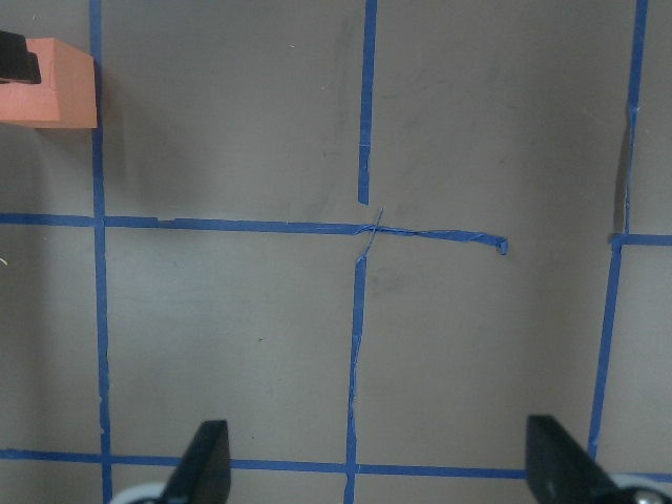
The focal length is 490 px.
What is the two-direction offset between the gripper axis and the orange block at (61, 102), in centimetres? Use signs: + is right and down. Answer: (-23.2, -15.3)
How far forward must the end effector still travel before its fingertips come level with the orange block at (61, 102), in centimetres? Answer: 23.7
